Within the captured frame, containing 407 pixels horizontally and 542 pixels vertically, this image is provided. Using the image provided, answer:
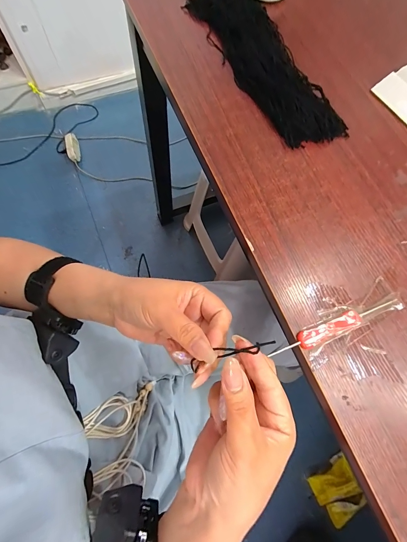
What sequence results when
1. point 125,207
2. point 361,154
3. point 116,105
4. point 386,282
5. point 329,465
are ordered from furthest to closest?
point 116,105 > point 125,207 > point 329,465 > point 361,154 > point 386,282

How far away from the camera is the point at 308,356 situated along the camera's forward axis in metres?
0.254

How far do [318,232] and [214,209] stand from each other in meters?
0.878

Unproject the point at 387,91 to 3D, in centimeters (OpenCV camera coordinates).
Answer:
(24.6, -24.2, 37.1)

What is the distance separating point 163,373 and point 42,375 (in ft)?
0.637

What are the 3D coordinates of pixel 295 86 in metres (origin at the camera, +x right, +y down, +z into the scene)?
(0.114, -0.232, 0.341)

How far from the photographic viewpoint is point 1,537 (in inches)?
6.60

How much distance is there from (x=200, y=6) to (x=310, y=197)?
344 mm

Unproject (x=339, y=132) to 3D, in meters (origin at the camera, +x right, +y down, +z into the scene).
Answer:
(0.169, -0.174, 0.344)

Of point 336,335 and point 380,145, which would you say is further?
point 380,145

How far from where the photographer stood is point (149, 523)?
0.213 meters

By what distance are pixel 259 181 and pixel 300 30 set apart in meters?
0.376

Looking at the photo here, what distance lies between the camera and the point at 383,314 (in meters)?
0.277

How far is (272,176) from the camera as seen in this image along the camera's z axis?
321mm

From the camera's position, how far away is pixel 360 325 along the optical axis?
0.269m

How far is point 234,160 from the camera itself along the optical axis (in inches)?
12.81

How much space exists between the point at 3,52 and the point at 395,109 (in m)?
1.629

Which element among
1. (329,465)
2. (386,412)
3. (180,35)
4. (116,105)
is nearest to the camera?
(386,412)

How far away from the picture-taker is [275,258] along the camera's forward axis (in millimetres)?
285

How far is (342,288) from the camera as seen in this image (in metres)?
0.281

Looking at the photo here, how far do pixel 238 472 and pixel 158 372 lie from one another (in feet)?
0.787

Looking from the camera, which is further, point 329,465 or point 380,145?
point 329,465
